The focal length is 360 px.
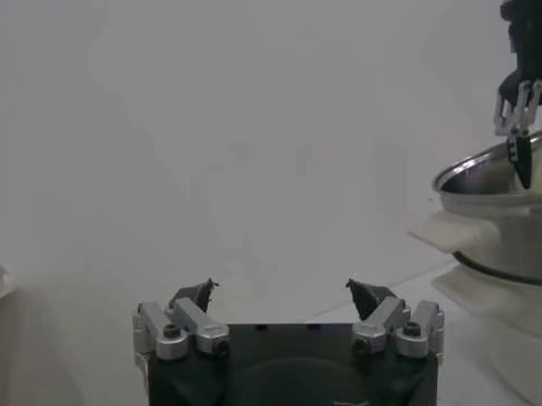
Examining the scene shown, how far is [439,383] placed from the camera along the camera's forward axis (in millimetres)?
416

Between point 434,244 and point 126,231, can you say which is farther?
point 126,231

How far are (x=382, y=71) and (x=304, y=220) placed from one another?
28.8cm

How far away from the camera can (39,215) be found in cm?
61.3

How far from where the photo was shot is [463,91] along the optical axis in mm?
636

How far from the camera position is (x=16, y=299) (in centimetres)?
64.2

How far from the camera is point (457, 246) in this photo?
0.31 m

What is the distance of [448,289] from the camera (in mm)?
363

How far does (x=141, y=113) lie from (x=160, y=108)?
3.2 centimetres

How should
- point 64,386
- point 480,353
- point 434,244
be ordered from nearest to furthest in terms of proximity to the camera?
point 434,244
point 480,353
point 64,386

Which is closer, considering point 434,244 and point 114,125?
point 434,244

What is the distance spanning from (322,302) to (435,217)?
0.37 meters

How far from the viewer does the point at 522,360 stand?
1.102 ft

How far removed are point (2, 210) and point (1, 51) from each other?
25.9cm

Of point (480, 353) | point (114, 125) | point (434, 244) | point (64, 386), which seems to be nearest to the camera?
point (434, 244)

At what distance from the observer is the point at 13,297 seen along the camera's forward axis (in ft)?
2.10

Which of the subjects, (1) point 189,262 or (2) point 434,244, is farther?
(1) point 189,262

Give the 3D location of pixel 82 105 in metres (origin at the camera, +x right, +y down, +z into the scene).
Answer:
(-0.310, -0.160, 0.586)

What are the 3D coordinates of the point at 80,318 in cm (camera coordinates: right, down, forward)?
(-35.4, 21.3, 65.8)

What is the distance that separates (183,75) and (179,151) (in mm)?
124

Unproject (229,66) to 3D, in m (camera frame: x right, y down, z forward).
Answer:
(-0.069, -0.224, 0.597)

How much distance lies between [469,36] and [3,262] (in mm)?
898

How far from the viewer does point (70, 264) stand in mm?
635
